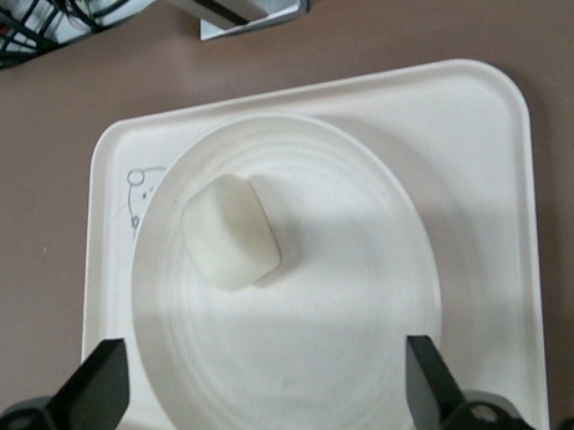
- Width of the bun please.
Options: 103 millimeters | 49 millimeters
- 49 millimeters
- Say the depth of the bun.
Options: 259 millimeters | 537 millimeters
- 259 millimeters
